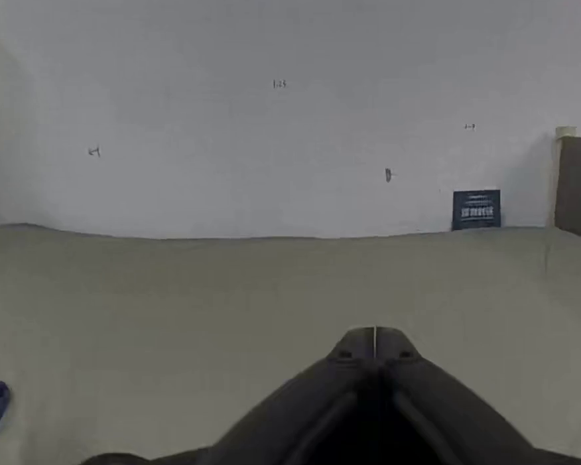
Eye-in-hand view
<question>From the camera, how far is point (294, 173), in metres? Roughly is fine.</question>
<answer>1.15 metres</answer>
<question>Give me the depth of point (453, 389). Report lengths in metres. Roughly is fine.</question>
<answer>0.08 metres</answer>
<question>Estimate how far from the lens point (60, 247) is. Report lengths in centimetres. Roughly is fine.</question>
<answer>105 centimetres</answer>
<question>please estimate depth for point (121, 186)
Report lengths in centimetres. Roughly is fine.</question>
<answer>120 centimetres</answer>
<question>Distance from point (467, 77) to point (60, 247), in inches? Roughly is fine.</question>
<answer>54 inches</answer>
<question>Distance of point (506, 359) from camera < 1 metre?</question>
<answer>yes</answer>
